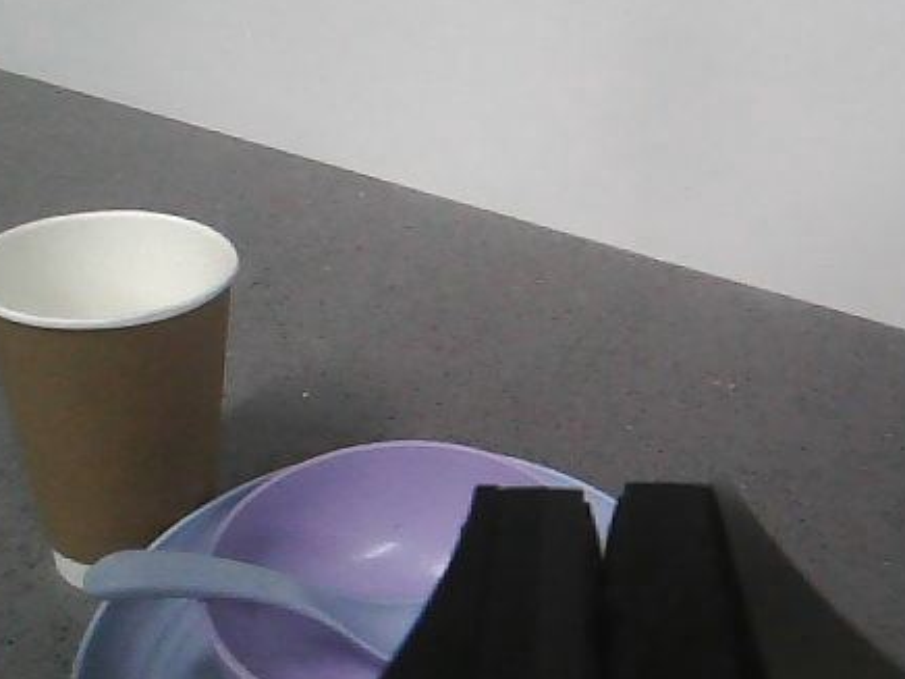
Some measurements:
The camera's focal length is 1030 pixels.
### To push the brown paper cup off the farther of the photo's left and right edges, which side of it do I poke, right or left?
left

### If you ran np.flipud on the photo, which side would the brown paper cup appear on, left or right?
left

